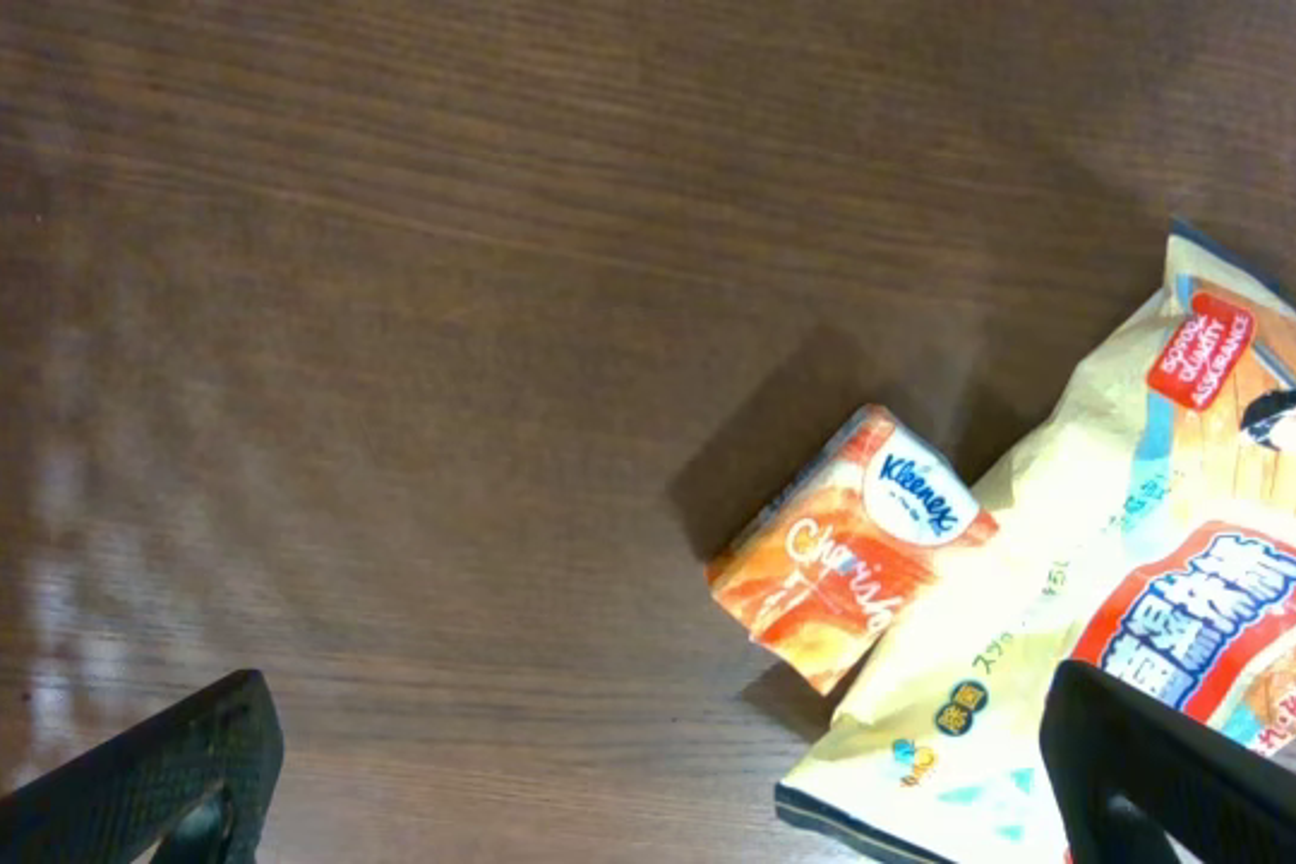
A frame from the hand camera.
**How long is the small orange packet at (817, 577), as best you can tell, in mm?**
77 millimeters

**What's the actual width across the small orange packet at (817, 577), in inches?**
1.9 inches

